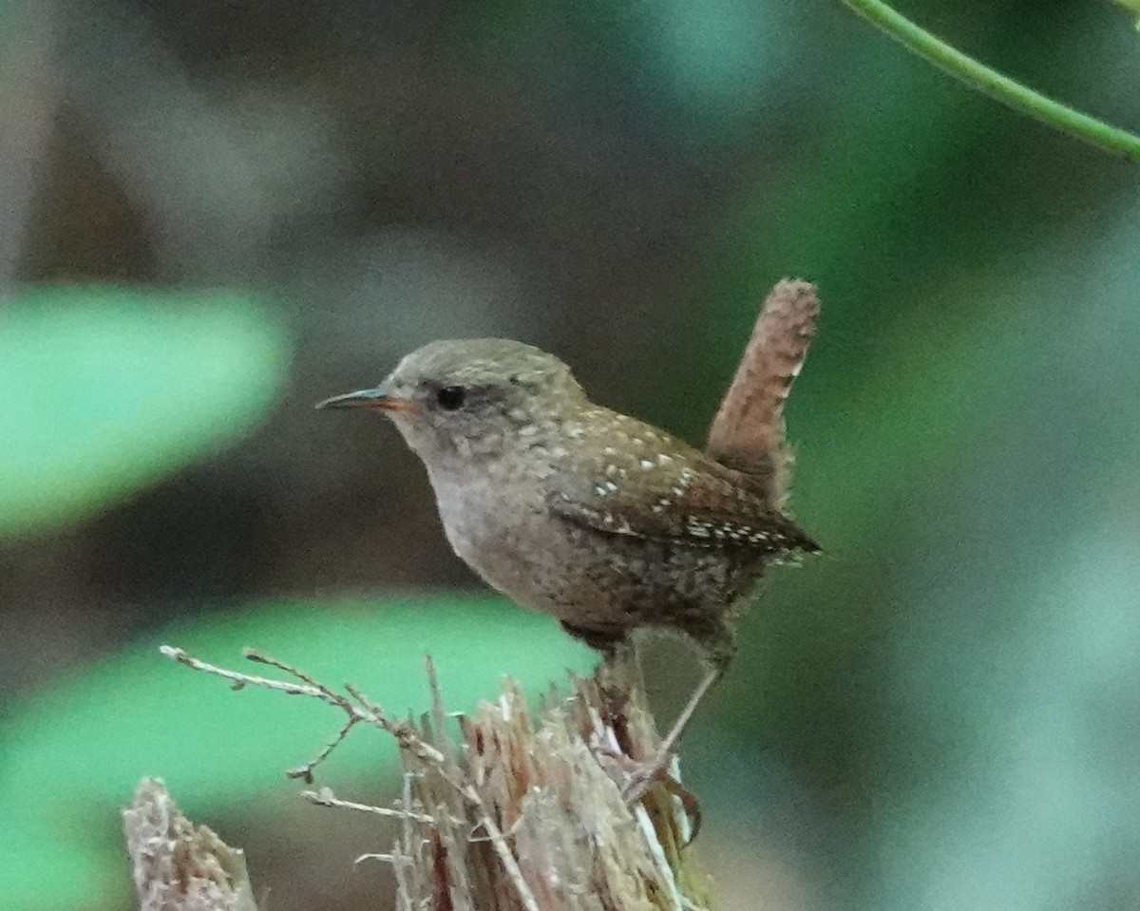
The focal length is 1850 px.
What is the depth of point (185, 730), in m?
0.352
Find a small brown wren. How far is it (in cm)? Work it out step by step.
Location: (604, 483)
Endpoints: (320, 405), (813, 541)
Apparent span = √((813 − 320)² + (541 − 405)²) = 511 px
Physical span ≈ 8.3 cm
Depth = focal length × physical span ÷ apparent span = 1850 × 8.3 ÷ 511 = 30.0 cm
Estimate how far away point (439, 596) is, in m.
0.374
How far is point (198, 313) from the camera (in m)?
0.358
